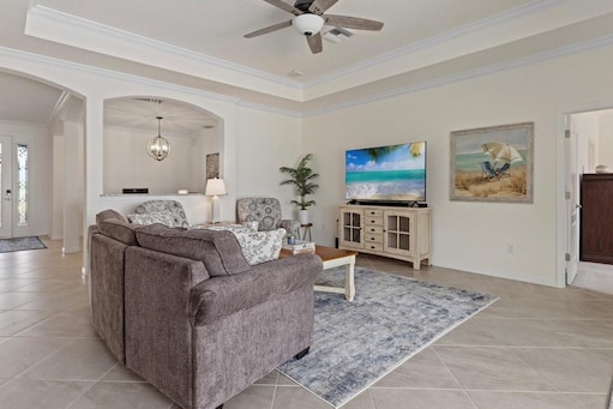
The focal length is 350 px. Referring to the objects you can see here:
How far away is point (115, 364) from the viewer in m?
2.30

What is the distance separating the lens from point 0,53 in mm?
3563

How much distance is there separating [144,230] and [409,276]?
3.40 m

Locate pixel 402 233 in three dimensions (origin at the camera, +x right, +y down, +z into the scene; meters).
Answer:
(1.35, 0.40, 4.94)

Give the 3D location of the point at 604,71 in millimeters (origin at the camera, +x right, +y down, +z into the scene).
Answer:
(3096, -1392, 3656)

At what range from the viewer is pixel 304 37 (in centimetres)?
403

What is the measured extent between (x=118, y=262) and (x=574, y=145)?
16.6 feet

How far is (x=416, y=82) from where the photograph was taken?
16.2 ft

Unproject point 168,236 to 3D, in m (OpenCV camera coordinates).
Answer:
(-0.79, 0.18, 1.96)

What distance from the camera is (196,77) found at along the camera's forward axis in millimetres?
4561

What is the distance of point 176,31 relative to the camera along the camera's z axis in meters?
3.85

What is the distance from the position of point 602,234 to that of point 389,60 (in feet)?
13.7

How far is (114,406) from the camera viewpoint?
6.12ft

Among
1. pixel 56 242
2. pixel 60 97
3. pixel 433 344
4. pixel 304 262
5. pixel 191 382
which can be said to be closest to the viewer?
pixel 191 382

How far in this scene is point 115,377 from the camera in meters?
2.15

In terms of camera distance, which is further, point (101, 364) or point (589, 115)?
point (589, 115)

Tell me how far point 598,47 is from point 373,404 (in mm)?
4225

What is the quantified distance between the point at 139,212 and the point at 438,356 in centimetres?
393

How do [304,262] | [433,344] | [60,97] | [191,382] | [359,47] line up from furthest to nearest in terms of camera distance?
[60,97]
[359,47]
[433,344]
[304,262]
[191,382]

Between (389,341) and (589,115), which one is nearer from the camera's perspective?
(389,341)

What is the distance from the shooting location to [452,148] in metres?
4.80

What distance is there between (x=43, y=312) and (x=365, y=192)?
434 centimetres

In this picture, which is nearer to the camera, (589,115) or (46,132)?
(589,115)
